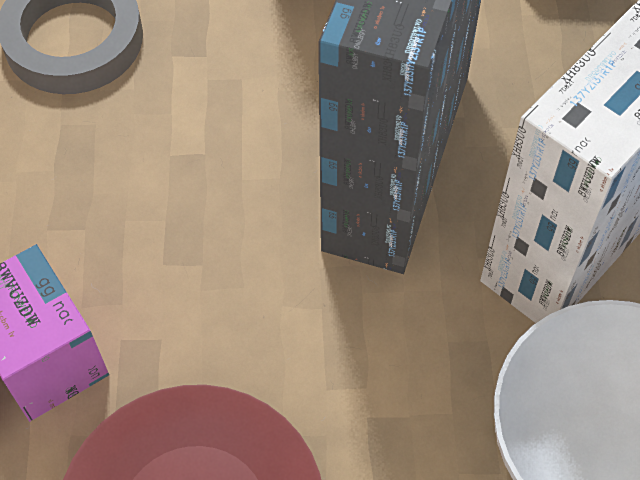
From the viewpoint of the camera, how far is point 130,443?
75.3 cm

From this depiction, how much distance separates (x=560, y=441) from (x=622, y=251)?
15.5cm

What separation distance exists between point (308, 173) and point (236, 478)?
243mm

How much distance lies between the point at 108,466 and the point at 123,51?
333mm

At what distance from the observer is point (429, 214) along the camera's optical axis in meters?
0.85

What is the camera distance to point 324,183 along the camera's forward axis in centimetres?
75.3

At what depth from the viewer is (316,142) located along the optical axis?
88.4 cm

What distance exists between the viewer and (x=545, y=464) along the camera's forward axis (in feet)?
2.46

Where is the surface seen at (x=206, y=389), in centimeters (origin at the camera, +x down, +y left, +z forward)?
(9.9, 7.5, 76.2)

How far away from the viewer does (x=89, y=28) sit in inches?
37.02

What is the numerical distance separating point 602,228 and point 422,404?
0.17 m

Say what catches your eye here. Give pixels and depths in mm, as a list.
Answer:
- box [387, 119]: 670 mm

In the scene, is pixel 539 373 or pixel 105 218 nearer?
pixel 539 373

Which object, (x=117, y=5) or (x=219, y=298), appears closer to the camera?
(x=219, y=298)

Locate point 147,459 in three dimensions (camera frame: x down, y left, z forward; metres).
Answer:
(0.144, 0.113, 0.755)

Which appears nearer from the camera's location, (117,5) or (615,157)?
(615,157)

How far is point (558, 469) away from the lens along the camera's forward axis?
29.53 inches

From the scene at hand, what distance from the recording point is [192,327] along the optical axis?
80.7cm
